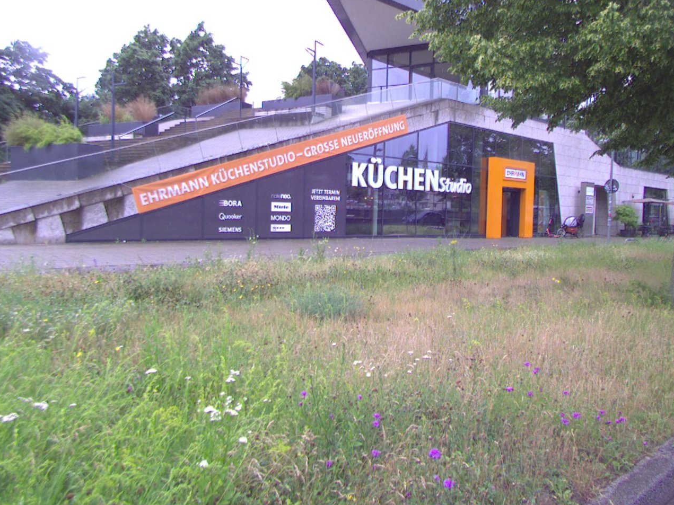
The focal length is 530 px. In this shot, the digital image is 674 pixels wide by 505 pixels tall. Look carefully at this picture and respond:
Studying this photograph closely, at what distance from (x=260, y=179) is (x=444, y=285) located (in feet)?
38.3

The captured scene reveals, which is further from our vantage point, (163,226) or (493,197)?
(493,197)

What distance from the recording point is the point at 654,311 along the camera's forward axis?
21.4 ft

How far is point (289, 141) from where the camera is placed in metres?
19.3

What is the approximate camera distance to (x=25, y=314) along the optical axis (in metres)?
4.75

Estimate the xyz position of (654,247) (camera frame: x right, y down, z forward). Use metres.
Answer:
(10.80, -0.15, 17.79)

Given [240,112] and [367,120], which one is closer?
[367,120]

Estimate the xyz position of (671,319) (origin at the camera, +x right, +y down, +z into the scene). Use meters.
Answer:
(4.01, 0.77, 6.31)

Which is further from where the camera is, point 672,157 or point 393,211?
point 393,211

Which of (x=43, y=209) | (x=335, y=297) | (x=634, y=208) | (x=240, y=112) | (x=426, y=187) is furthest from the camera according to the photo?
(x=634, y=208)

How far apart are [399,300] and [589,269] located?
603 centimetres

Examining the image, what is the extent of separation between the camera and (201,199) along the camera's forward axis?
57.2 ft

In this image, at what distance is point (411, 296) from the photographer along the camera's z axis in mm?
7604

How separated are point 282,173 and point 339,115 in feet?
12.3

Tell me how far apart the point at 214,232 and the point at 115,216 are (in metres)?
3.20

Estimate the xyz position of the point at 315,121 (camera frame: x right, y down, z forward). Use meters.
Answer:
(-0.92, -5.45, 22.44)

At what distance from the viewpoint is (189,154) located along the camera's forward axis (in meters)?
19.0

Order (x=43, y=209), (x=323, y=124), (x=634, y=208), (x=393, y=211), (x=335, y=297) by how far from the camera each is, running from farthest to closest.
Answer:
1. (x=393, y=211)
2. (x=634, y=208)
3. (x=323, y=124)
4. (x=43, y=209)
5. (x=335, y=297)

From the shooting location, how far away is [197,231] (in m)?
17.5

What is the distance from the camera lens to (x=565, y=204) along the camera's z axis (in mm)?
32075

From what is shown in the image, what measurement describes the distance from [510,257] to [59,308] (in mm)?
10311

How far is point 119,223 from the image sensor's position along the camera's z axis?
15999 millimetres

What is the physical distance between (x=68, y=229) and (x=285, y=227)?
284 inches
